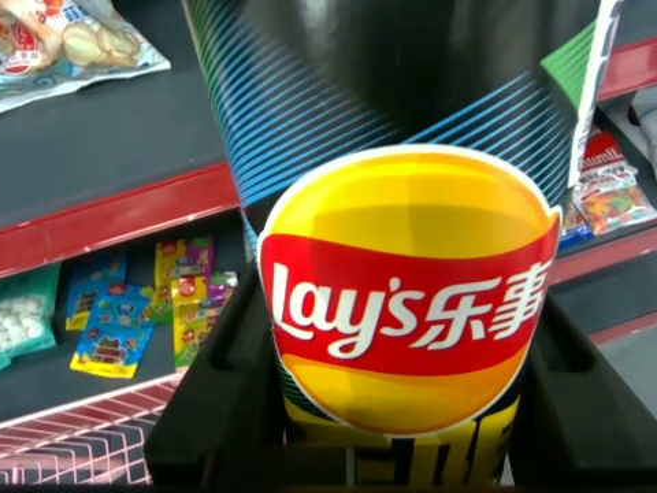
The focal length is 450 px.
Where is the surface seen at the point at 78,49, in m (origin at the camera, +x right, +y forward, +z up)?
(-0.229, 0.418, 0.180)

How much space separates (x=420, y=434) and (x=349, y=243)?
0.105 feet

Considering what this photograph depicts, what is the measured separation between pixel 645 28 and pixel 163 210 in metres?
0.427

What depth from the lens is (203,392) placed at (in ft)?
0.211

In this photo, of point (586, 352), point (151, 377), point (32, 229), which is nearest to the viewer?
point (586, 352)

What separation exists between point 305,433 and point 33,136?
0.468 metres

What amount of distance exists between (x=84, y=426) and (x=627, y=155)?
958 millimetres

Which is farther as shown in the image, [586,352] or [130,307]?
[130,307]

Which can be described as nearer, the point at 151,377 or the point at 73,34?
the point at 73,34

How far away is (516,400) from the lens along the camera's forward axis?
0.067m

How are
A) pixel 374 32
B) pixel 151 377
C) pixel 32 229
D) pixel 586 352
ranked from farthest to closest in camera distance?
pixel 151 377 → pixel 32 229 → pixel 586 352 → pixel 374 32

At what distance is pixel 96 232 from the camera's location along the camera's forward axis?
37.9 cm

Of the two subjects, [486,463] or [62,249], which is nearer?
[486,463]

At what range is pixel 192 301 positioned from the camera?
763 mm

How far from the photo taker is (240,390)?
6.4cm

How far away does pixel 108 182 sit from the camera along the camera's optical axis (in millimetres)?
366

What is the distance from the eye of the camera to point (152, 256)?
826mm

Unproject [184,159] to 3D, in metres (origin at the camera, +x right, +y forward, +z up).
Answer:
(-0.116, 0.364, 0.070)

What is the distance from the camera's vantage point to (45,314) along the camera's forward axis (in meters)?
0.790

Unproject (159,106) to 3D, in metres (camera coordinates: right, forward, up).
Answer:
(-0.153, 0.413, 0.128)

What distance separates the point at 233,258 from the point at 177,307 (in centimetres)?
12.9

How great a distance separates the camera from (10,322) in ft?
2.547
